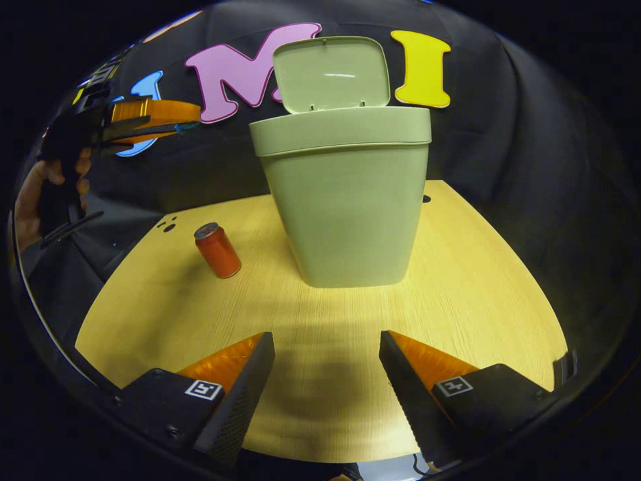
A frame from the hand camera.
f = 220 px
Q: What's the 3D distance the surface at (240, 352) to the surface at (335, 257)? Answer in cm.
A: 20.5
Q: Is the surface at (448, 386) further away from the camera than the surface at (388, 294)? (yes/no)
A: No.
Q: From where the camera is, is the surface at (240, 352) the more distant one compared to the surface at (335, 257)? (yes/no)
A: No.
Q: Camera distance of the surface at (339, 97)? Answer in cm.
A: 29.5
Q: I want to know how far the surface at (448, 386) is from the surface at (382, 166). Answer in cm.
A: 21.0
